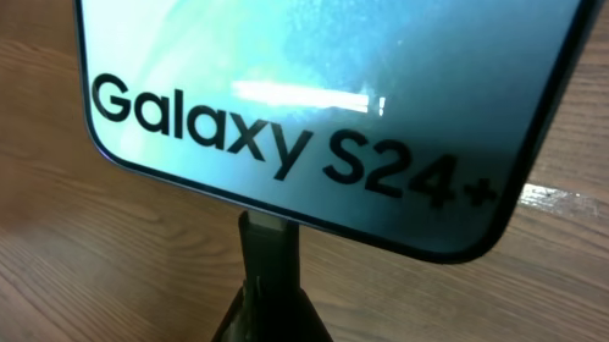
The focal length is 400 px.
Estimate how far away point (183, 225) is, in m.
0.464
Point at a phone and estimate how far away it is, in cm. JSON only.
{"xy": [324, 82], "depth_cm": 5.8}
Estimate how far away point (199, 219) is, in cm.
45.5
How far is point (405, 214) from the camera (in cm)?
6.1
